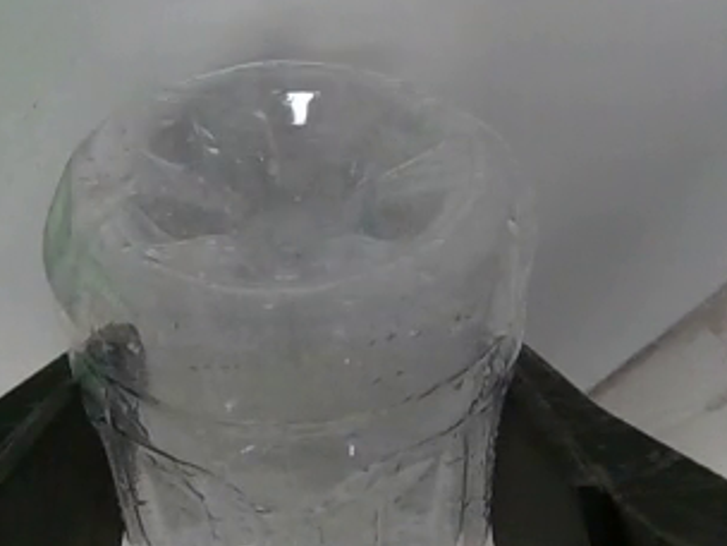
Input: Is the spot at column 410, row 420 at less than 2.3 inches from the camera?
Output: nope
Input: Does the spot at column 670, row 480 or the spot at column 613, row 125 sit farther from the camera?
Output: the spot at column 613, row 125
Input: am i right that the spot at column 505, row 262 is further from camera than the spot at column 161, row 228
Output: yep
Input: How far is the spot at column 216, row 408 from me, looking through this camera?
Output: 5.2 inches
